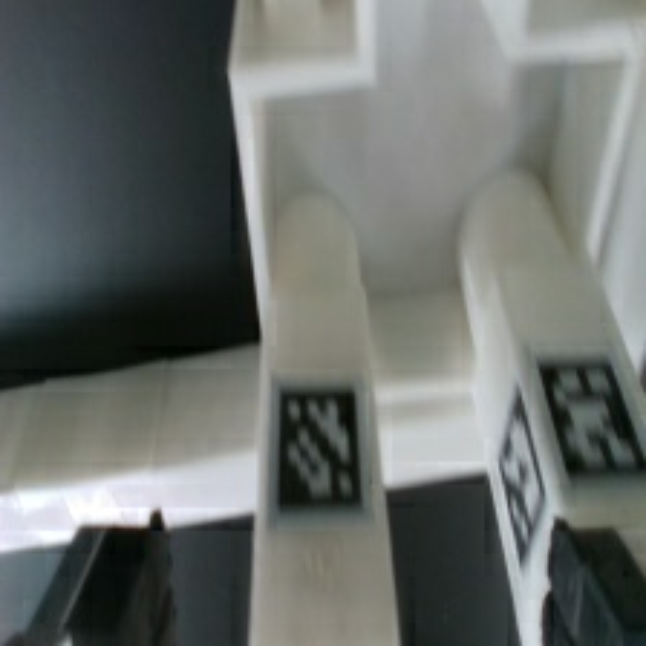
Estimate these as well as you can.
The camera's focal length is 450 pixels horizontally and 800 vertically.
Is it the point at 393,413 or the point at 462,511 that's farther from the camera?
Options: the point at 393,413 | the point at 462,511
the point at 462,511
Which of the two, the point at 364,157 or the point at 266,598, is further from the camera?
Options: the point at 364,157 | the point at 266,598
the point at 364,157
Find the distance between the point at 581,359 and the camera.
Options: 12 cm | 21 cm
12 cm
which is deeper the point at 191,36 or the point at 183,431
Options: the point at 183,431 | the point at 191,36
the point at 183,431
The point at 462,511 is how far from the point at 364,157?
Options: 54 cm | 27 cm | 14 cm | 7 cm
14 cm
